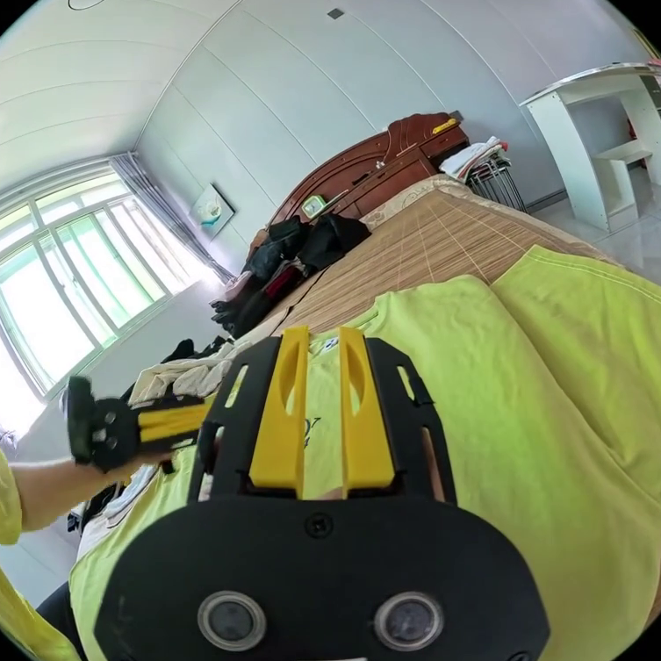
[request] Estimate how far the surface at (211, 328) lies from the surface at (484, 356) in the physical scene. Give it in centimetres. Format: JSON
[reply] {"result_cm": 263.3}
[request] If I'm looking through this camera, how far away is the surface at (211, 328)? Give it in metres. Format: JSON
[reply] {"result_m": 2.411}
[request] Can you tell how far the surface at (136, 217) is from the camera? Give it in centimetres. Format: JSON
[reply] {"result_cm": 221.6}
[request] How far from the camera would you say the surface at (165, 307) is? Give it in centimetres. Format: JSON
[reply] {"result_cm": 213.2}
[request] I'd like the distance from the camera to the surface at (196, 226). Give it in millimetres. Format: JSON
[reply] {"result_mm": 2590}
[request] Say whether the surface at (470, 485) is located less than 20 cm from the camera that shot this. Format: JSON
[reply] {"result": true}
